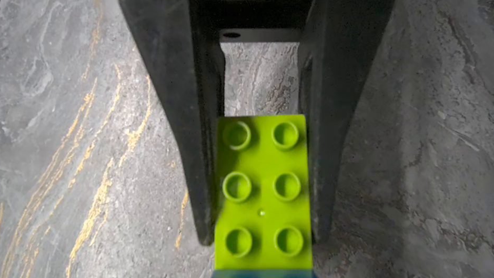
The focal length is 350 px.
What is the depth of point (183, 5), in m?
0.098
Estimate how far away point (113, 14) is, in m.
0.251
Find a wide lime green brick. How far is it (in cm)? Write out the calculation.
Location: (263, 222)
Edge pixels: (220, 192), (307, 191)
Apparent size = sqrt((307 - 220)**2 + (192 - 191)**2) = 87 px
Actual size ~ 2.9 cm
Depth = focal length * actual size / apparent size = 350 * 2.9 / 87 = 11.7 cm
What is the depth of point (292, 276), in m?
0.102
